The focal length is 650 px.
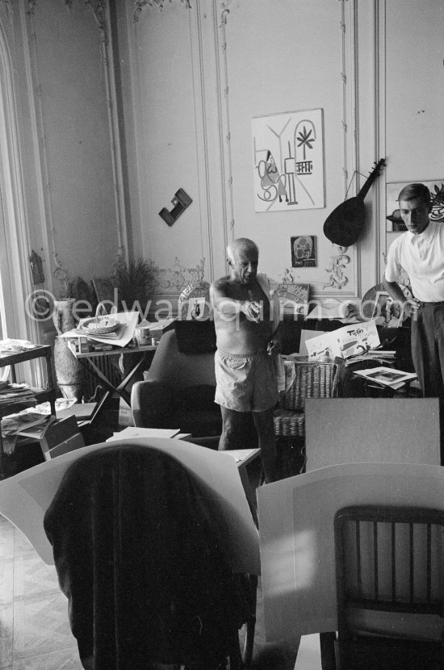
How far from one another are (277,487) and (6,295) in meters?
4.42

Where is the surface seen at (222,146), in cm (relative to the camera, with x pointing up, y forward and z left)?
(179, 614, 0)

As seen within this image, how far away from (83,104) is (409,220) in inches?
149

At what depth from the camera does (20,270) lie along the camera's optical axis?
5312mm

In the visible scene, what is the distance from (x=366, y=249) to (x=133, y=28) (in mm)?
3178

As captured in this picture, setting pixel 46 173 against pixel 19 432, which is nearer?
pixel 19 432

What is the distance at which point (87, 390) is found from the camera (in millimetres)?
5770

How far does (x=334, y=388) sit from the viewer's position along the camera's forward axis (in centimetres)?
413

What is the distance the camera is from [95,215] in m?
6.30

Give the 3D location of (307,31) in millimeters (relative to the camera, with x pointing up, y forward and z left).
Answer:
(2620, 5578, -741)

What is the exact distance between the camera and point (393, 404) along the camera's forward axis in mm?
1947

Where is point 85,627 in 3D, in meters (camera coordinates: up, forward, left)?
(-0.78, 1.72, 0.36)

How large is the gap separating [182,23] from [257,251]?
381 centimetres

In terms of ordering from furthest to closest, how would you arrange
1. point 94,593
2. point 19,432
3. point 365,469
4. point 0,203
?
point 0,203
point 19,432
point 94,593
point 365,469

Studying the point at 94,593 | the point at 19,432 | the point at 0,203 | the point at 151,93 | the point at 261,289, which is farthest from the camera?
the point at 151,93

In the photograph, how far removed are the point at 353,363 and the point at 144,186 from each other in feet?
10.9

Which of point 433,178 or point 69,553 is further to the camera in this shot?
point 433,178

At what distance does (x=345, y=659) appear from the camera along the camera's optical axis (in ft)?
4.68

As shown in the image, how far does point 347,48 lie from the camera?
5.42 meters

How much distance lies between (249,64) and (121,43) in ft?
4.62

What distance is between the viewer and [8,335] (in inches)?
209

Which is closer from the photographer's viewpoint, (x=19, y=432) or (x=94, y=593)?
(x=94, y=593)

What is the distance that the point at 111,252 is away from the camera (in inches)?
257
